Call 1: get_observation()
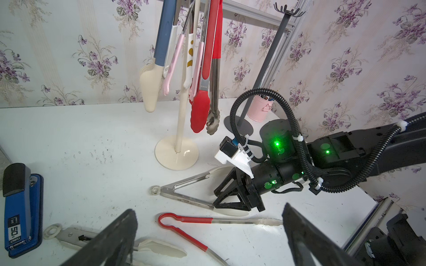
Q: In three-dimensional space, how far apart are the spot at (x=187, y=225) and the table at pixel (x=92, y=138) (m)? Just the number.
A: 0.365
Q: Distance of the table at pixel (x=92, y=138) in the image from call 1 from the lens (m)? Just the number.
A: 0.443
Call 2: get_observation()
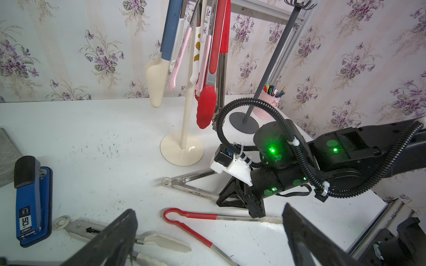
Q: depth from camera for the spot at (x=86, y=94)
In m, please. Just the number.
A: 0.541
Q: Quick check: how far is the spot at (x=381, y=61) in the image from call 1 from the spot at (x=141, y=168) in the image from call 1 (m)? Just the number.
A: 0.920
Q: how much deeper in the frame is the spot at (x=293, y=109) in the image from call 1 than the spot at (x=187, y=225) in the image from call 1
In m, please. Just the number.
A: 0.521
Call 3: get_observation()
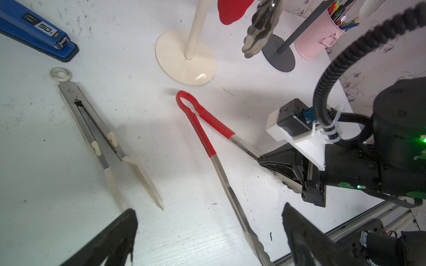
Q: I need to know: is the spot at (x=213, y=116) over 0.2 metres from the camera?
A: Yes.
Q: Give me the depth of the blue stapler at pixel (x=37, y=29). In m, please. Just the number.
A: 0.211
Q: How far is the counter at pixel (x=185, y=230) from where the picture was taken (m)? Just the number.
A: 0.238
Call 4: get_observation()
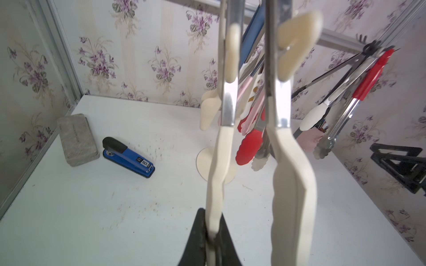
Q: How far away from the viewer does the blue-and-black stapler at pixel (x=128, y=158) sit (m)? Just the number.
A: 0.398
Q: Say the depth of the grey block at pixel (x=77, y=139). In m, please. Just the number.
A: 0.407
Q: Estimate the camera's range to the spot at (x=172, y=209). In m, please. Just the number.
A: 0.385
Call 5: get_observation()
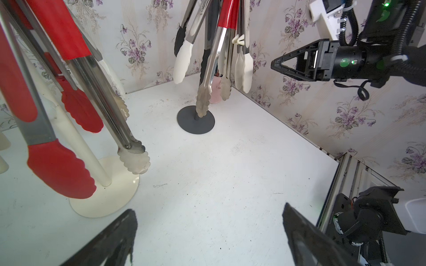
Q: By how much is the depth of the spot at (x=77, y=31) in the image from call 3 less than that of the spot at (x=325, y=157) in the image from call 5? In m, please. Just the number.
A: 0.295
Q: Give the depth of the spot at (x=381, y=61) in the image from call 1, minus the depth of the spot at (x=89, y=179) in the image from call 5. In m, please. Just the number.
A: 0.398
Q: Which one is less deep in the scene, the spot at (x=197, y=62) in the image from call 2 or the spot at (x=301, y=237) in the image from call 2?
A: spot at (x=301, y=237) in the image from call 2
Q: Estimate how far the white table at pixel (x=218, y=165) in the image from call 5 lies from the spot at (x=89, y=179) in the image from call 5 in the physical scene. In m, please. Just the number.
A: 0.328
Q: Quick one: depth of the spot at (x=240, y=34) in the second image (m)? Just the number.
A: 0.693
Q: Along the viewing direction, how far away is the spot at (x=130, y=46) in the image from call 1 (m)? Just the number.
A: 0.520
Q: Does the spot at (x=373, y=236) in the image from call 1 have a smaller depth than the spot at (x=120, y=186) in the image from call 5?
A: No.
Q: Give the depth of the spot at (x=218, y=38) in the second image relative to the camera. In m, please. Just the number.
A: 0.239
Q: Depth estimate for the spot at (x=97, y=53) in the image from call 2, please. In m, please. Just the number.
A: 0.486
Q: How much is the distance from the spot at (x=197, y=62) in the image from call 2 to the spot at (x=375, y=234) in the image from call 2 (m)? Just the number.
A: 0.661
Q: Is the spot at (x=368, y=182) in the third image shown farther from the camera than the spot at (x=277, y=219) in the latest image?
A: No.
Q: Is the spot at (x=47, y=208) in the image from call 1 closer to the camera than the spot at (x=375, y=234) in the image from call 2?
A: Yes.
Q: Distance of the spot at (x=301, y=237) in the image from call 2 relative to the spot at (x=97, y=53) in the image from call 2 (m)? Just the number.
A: 0.652
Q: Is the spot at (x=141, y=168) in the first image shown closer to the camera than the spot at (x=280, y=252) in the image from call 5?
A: No.
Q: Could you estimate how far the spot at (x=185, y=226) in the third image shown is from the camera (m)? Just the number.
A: 0.240
